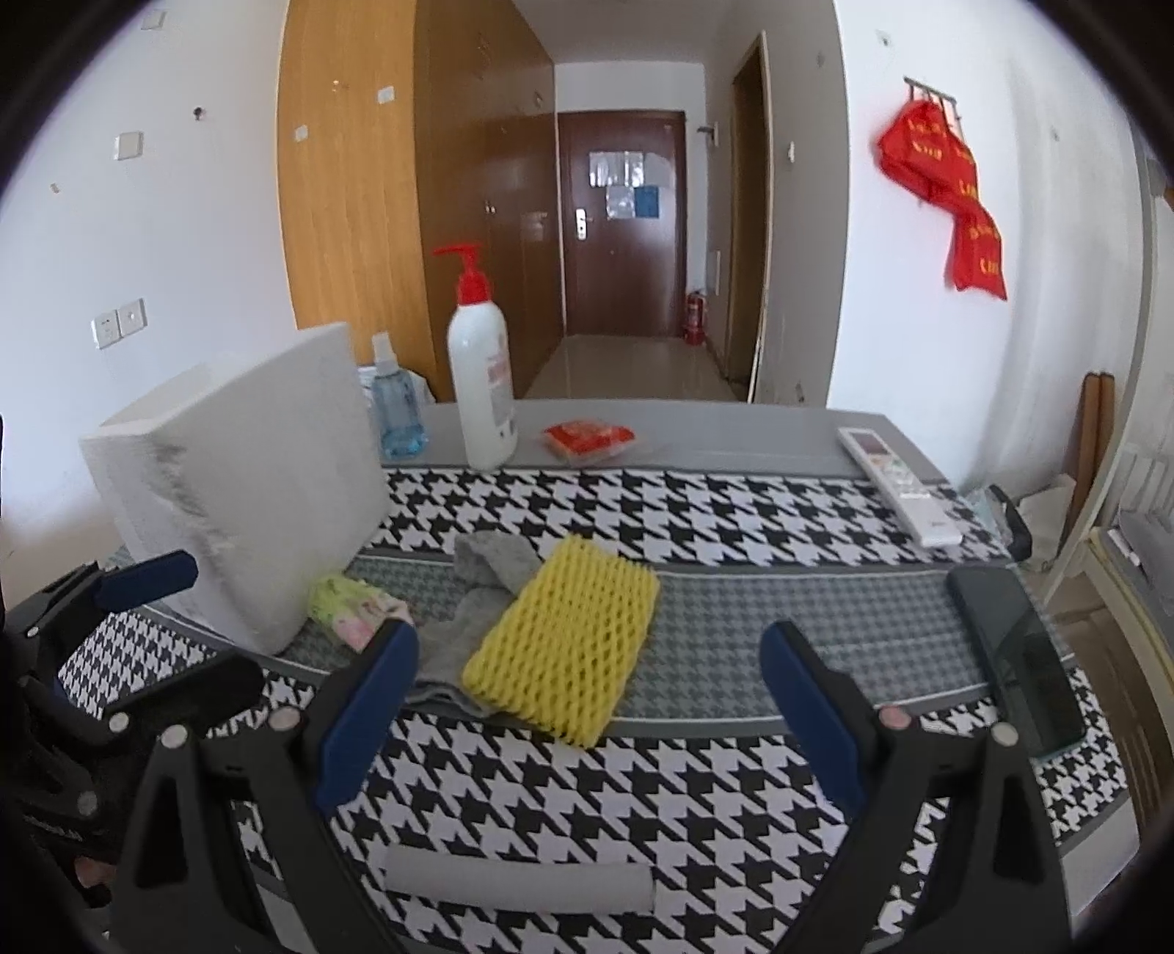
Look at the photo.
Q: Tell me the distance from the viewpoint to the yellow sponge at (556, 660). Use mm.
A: The yellow sponge at (556, 660) sits about 206 millimetres away.
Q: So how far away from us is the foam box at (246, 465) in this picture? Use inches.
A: Approximately 7.6 inches.
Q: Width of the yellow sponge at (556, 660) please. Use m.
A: It measures about 0.069 metres.
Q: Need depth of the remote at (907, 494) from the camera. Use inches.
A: About 12.3 inches.
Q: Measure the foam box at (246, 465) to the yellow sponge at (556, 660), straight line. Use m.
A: Somewhere around 0.197 metres.
